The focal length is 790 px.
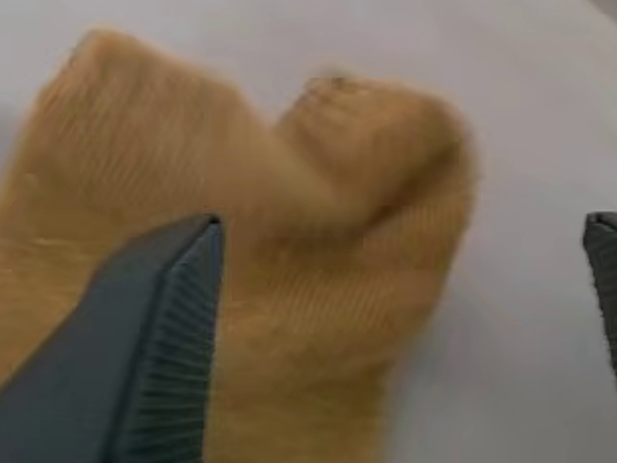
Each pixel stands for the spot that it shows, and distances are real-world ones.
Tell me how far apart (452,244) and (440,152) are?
0.020m

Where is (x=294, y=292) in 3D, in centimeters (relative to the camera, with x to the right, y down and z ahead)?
(-0.2, 1.1, 14.4)

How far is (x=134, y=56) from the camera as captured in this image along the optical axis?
0.435 ft

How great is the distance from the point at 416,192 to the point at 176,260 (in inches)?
3.67

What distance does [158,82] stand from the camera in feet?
0.439

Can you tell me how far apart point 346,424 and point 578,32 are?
0.217 metres

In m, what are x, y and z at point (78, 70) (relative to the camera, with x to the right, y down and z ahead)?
(-0.038, -0.026, 0.129)

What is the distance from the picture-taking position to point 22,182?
0.420 feet

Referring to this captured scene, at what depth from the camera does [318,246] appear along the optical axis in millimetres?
152

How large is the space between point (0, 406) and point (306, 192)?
91mm

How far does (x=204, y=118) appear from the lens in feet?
0.452

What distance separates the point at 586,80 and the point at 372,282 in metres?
0.168

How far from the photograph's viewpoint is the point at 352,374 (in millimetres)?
146

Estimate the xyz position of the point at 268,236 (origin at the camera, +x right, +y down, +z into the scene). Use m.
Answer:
(-0.007, 0.001, 0.145)

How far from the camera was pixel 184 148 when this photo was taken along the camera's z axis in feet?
0.443

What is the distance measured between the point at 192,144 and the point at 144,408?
76 millimetres

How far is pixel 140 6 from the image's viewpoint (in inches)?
7.01

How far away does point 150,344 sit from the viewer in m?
0.069
